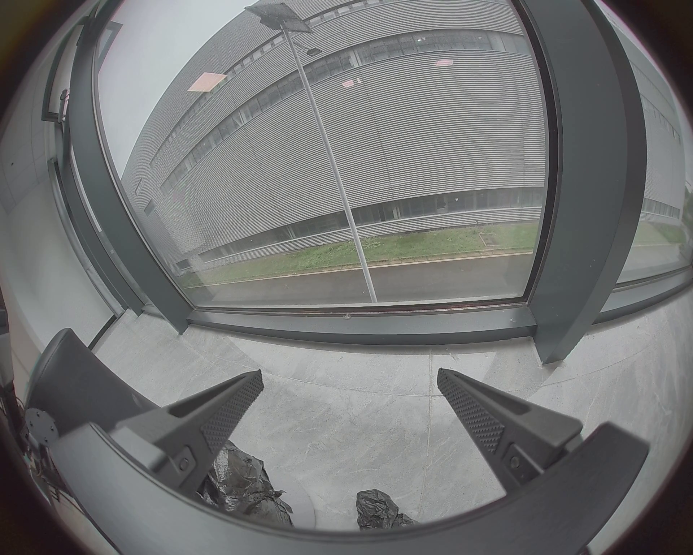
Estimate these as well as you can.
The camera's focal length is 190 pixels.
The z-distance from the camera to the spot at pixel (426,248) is three hundred fifty-eight millimetres.
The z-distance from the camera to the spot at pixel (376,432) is two hundred ninety-one millimetres.
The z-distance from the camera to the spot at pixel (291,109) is two hundred fifty-eight millimetres.
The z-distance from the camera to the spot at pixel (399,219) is three hundred thirty-nine millimetres.
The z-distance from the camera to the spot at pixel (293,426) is three hundred thirty-six millimetres.
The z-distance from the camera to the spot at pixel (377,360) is four hundred fourteen millimetres.
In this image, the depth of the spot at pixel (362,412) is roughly three hundred thirty millimetres.
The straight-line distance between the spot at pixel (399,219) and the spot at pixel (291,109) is two hundred eighty-six millimetres.
